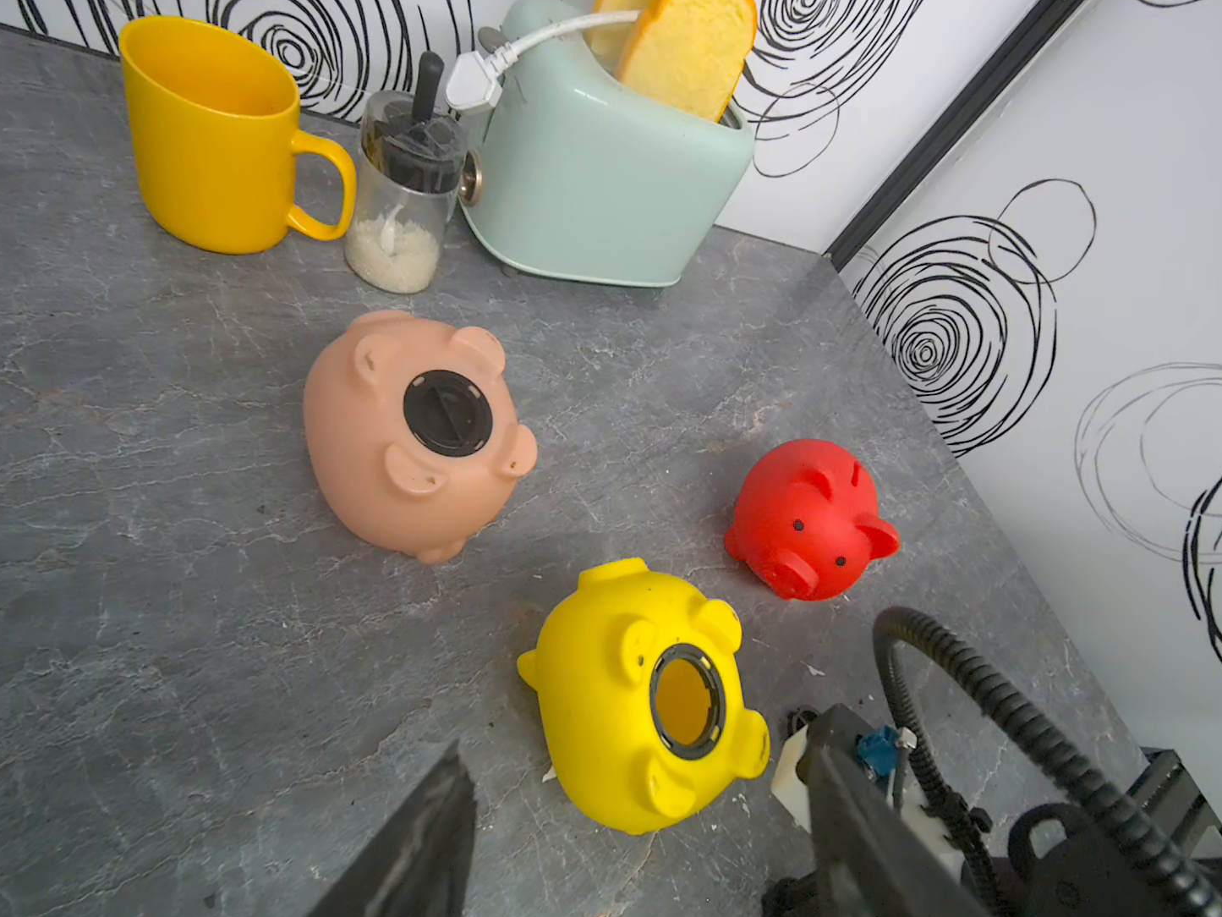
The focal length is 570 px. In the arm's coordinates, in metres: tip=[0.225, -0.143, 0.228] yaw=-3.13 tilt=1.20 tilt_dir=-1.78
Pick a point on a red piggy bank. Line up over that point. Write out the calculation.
Red piggy bank: at (810, 532)
Where the gripper would land: (388, 872)
Offset right in the picture ~ 0.213 m
Offset up in the picture ~ 0.179 m
Picture right, in the arm's axes = (cos(yaw), sin(yaw)) = (cos(-3.13), sin(-3.13)) = (-1.000, -0.012)
Picture up, in the arm's axes = (-sin(yaw), cos(yaw)) = (0.012, -1.000)
Move = offset right * picture right + offset up * picture up = 0.213 * (-1.000, -0.012) + 0.179 * (0.012, -1.000) = (-0.211, -0.182) m
Target = tip + move = (0.225, -0.143) + (-0.211, -0.182) = (0.014, -0.325) m
Distance to move = sqrt((-0.211)**2 + (-0.182)**2) = 0.279 m
Lined up before the move (within 0.02 m)? 0.279 >= 0.02, so no
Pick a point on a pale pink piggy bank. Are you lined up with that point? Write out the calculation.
Pale pink piggy bank: at (421, 447)
Where the gripper would land: (388, 872)
Offset right in the picture ~ -0.039 m, ignoring height (the point only appears right of the landing spot because of the viewpoint)
Offset up in the picture ~ 0.145 m
Picture right, in the arm's axes = (cos(yaw), sin(yaw)) = (cos(-3.13), sin(-3.13)) = (-1.000, -0.012)
Picture up, in the arm's axes = (-sin(yaw), cos(yaw)) = (0.012, -1.000)
Move = offset right * picture right + offset up * picture up = -0.039 * (-1.000, -0.012) + 0.145 * (0.012, -1.000) = (0.041, -0.145) m
Target = tip + move = (0.225, -0.143) + (0.041, -0.145) = (0.266, -0.288) m
Distance to move = sqrt(0.041**2 + (-0.145)**2) = 0.151 m
Lined up (within 0.02 m)? 0.151 >= 0.02, so no
